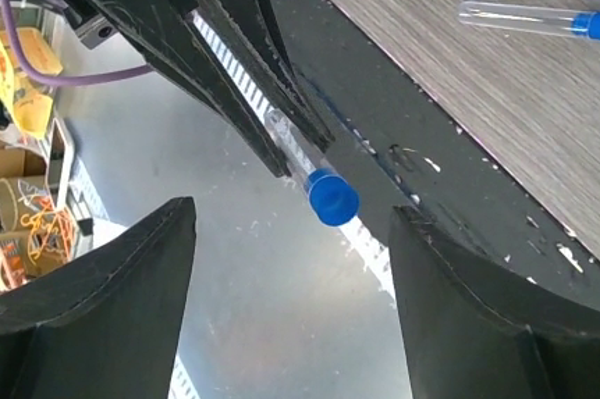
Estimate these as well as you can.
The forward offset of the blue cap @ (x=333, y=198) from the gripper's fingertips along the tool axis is 0.006 meters.
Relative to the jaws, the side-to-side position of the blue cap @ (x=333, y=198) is 0.012 meters to the right.
